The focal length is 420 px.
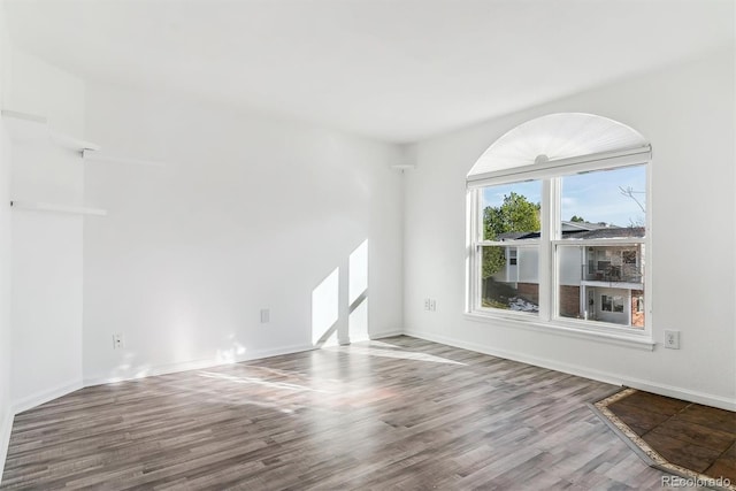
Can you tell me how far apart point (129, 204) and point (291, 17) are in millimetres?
2143

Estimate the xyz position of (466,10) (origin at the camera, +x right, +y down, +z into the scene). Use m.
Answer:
(0.55, -1.32, 2.39)

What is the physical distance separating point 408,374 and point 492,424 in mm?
1141

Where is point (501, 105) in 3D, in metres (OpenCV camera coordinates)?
(1.24, -1.29, 3.92)

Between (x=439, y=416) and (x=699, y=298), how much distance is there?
205 centimetres

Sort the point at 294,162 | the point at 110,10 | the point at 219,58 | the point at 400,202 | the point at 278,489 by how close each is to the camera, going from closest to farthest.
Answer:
1. the point at 278,489
2. the point at 110,10
3. the point at 219,58
4. the point at 294,162
5. the point at 400,202

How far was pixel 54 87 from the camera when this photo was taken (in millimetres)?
3160

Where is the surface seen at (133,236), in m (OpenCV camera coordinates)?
(-1.97, -0.08, 3.58)

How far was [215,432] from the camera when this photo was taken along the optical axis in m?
2.56

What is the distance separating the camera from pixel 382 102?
388cm

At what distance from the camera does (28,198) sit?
2.98m

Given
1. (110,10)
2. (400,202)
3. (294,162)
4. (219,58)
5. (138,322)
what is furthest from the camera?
(400,202)

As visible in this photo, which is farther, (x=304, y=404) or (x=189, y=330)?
(x=189, y=330)

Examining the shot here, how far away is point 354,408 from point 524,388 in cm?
143

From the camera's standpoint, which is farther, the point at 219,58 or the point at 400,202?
the point at 400,202

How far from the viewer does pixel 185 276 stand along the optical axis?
3.84 m

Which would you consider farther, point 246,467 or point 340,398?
point 340,398

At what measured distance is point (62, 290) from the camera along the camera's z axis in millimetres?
3188

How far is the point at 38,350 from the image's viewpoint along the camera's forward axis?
301cm

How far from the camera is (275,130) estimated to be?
14.4 ft

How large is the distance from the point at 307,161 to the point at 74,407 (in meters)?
2.98

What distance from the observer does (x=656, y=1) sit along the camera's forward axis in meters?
2.30

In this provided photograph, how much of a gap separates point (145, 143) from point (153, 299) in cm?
135
